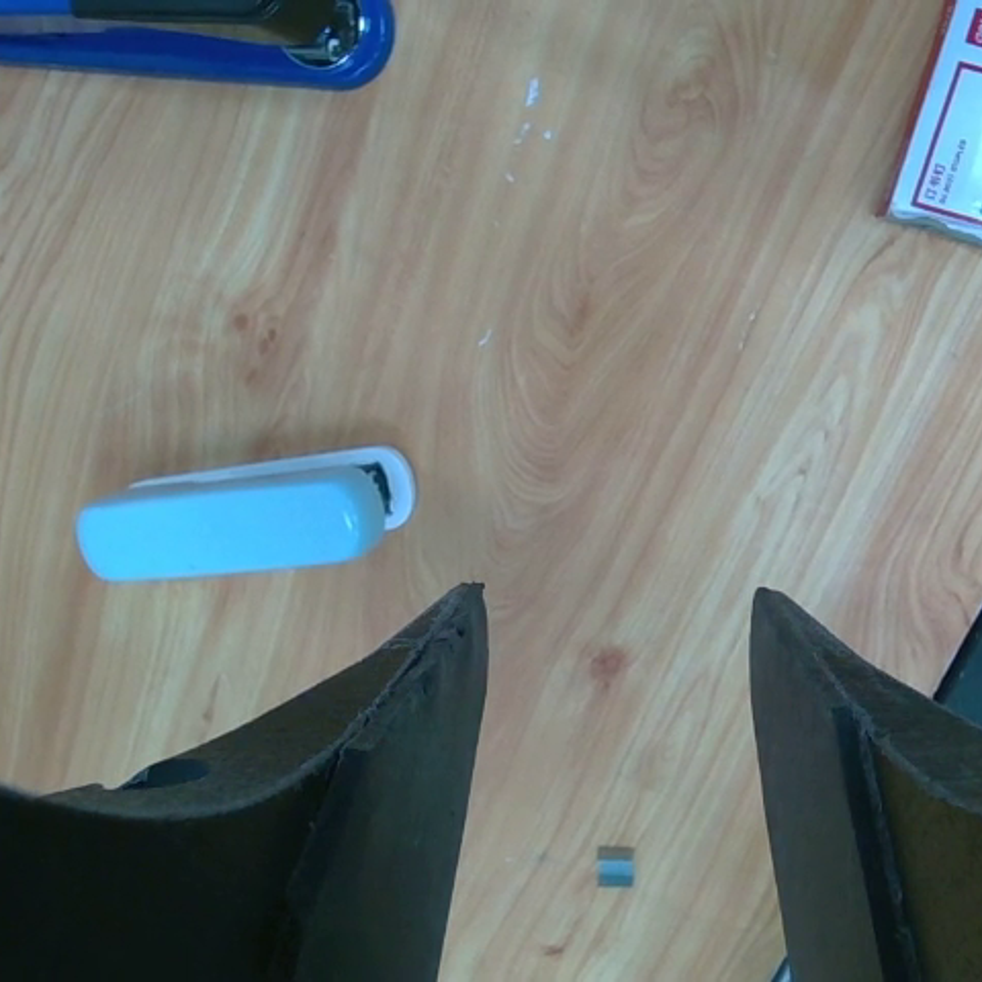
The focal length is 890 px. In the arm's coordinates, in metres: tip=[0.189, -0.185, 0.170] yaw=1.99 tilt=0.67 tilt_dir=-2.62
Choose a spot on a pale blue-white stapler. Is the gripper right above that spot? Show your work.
Pale blue-white stapler: at (242, 518)
Going straight down, the gripper lands at: (656, 444)
Offset right in the image ≈ -0.125 m
Offset up in the image ≈ -0.018 m
Image right, in the arm's axes = (cos(yaw), sin(yaw)) = (cos(1.99), sin(1.99)) = (-0.407, 0.913)
Image up, in the arm's axes = (-sin(yaw), cos(yaw)) = (-0.913, -0.407)
Move = offset right × image right + offset up × image up = -0.125 × (-0.407, 0.913) + (-0.018) × (-0.913, -0.407) = (0.067, -0.107) m
New position = tip + move = (0.189, -0.185) + (0.067, -0.107) = (0.256, -0.292) m
Distance to move = √(0.067² + (-0.107)²) = 0.126 m
Lined up (within 0.02 m)? 0.126 ≥ 0.02, so no
